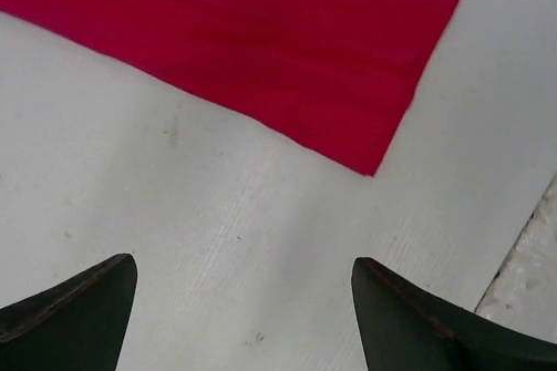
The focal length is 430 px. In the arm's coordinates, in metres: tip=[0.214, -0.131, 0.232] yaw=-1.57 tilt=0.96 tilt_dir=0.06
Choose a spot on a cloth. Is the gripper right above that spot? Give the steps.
Cloth: pixel (309, 37)
Spot straight below the gripper: (275, 254)
Offset right in the picture ~ 0.029 m
Offset up in the picture ~ 0.176 m
Picture right, in the arm's axes = (cos(yaw), sin(yaw)) = (cos(-1.57), sin(-1.57)) = (0.001, -1.000)
Picture up, in the arm's axes = (-sin(yaw), cos(yaw)) = (1.000, 0.001)
Move = offset right * picture right + offset up * picture up = 0.029 * (0.001, -1.000) + 0.176 * (1.000, 0.001) = (0.176, -0.029) m
Target = tip + move = (0.214, -0.131) + (0.176, -0.029) = (0.390, -0.160) m
Distance to move = sqrt(0.176**2 + (-0.029)**2) = 0.178 m
Lined up (within 0.02 m)? 0.178 >= 0.02, so no
